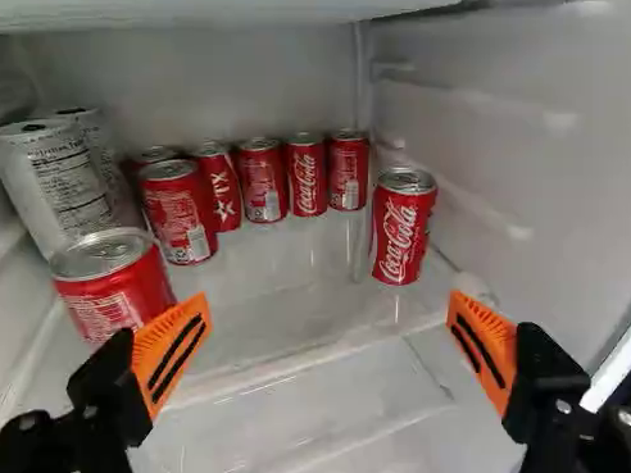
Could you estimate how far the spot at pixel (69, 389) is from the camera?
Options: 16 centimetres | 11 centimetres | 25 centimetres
11 centimetres

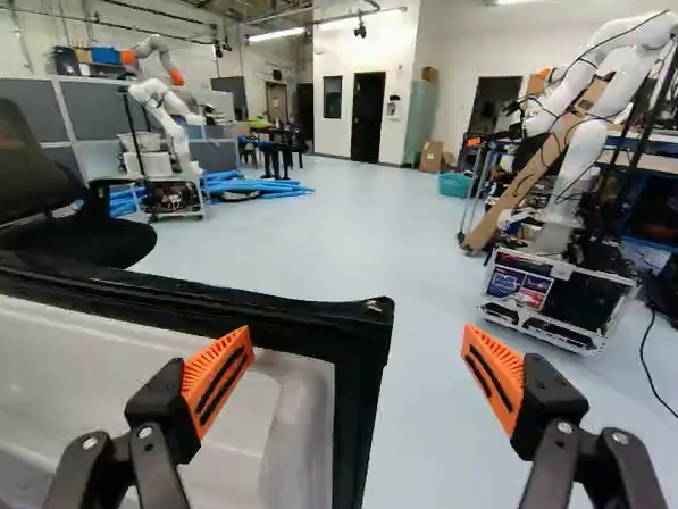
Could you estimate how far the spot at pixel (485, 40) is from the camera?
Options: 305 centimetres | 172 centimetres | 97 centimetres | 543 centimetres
543 centimetres

